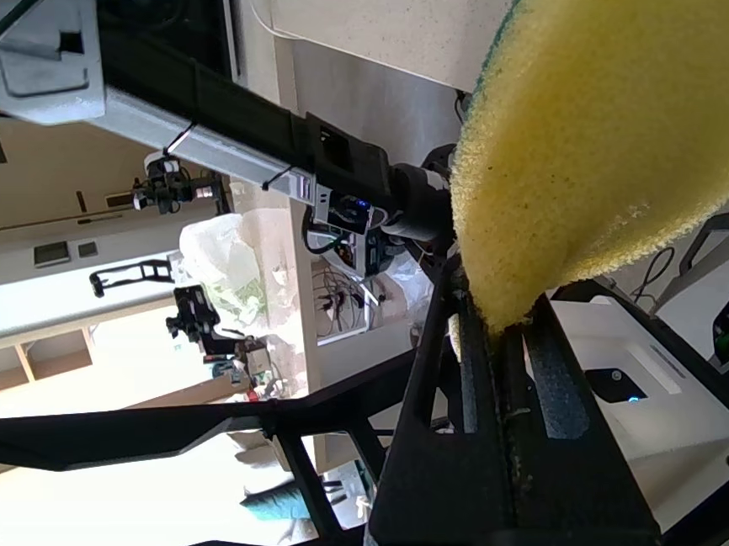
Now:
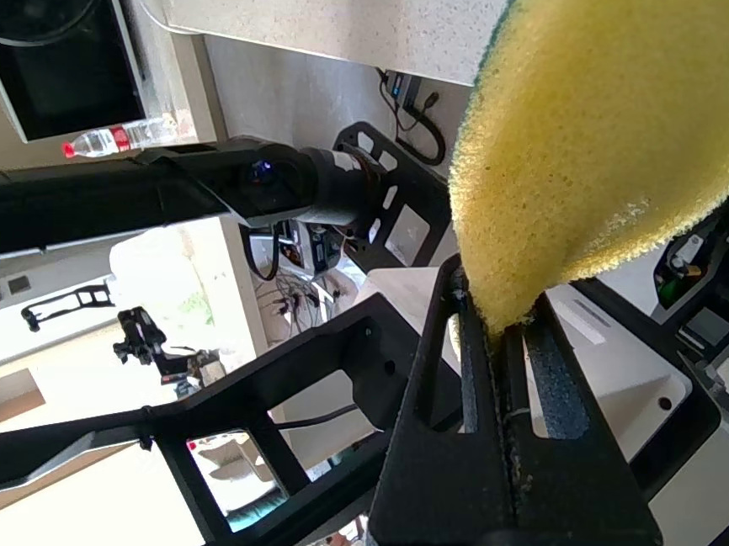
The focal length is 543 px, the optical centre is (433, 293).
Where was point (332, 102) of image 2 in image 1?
[405, 111]
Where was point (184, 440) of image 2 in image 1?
[299, 435]
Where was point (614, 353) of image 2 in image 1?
[689, 406]
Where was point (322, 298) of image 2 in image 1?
[367, 300]
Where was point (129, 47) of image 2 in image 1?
[231, 42]
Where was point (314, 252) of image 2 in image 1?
[367, 255]
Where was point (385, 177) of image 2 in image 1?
hidden
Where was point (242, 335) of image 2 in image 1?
[294, 327]
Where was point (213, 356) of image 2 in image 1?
[260, 343]
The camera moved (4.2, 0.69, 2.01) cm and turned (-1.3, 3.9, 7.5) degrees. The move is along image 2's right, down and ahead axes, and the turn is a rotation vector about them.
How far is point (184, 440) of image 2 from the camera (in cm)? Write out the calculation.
Match in image 1: (299, 435)
Lens distortion: small
Without the rotation = (299, 435) rotated by (1.3, -3.9, -7.5) degrees = (279, 443)
Shift in x = 279 - 184 = 95 px
Pixels from centre = 279 - 433 = -154 px
Depth = (focal length × move right - pixels from centre × move ahead) / shift = (543 × 4.2 - (-154) × 2.01) / 95 = (2280.6 - (-309.54)) / 95 = 2590.14 / 95 = 27.3 cm
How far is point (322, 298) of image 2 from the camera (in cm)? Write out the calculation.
Match in image 1: (367, 300)
Lens distortion: small
Without the rotation = (367, 300) rotated by (1.3, -3.9, -7.5) degrees = (330, 299)
Shift in x = 330 - 322 = 8 px, too small to triangulate
Depth by eye ≈ 310.2 cm
